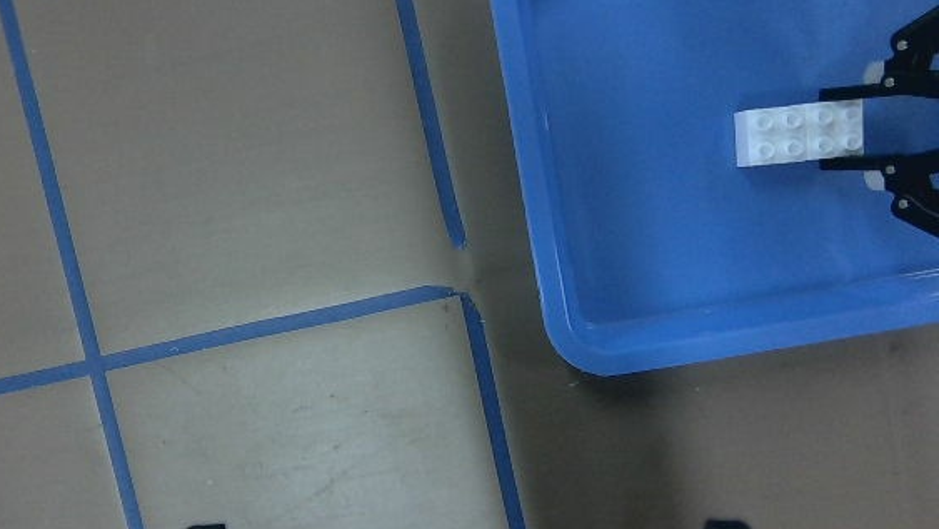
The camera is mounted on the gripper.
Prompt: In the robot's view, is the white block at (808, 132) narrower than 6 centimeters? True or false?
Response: True.

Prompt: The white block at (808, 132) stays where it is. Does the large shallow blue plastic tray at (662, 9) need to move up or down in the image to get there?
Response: Down.

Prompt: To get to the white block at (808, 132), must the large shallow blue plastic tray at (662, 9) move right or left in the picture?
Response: Right.

